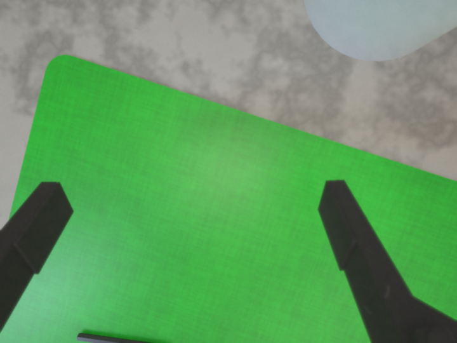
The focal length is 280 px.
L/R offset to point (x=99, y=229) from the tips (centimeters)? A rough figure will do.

The lateral shift required before the jaws line up with point (x=99, y=229) is 5 cm to the left.

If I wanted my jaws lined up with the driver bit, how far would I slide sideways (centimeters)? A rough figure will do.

To line the gripper up with the driver bit, it needs to move 5 cm to the left.

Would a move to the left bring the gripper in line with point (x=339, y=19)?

no

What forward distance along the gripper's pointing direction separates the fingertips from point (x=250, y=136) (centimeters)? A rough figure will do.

The forward distance from the fingertips along the tool axis to point (x=250, y=136) is 4 cm.

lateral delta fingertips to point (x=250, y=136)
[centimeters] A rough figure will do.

Taken left-right from the claw, point (x=250, y=136) is located 2 cm to the right.

